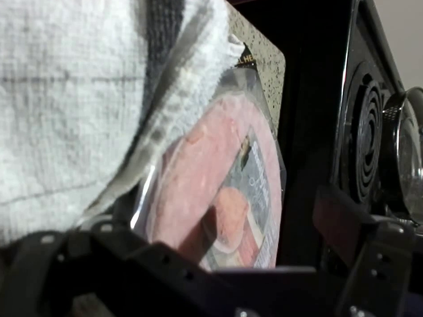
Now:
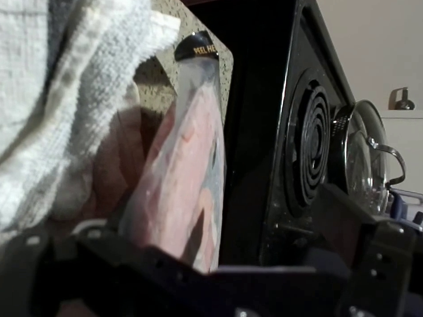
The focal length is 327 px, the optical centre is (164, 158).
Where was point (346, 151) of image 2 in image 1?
[398, 143]
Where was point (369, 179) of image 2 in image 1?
[420, 169]
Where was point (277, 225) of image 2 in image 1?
hidden
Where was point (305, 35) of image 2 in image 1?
[358, 29]
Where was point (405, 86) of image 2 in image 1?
out of view
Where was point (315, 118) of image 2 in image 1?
[369, 114]
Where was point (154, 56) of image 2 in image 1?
hidden
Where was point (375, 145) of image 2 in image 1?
out of view
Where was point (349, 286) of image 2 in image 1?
on the gripper
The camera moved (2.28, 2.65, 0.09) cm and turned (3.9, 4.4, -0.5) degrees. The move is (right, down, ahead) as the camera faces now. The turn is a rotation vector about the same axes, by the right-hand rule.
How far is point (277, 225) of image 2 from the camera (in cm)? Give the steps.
Same point in image 1: hidden, so can't triangulate
Depth by eye ≈ 33.5 cm
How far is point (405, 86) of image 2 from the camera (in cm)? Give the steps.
Same point in image 1: out of view, so can't triangulate
Depth by eye ≈ 177.8 cm
